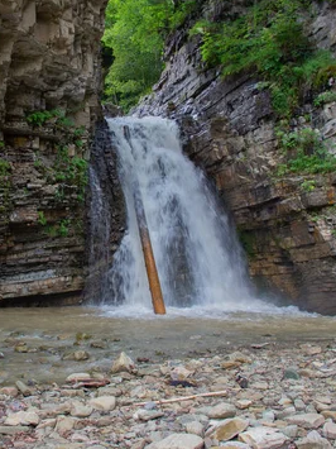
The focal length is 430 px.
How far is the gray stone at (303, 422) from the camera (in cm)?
325.2
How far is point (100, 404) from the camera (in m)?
3.852
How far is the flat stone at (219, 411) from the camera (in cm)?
350.0
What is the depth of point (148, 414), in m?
3.555
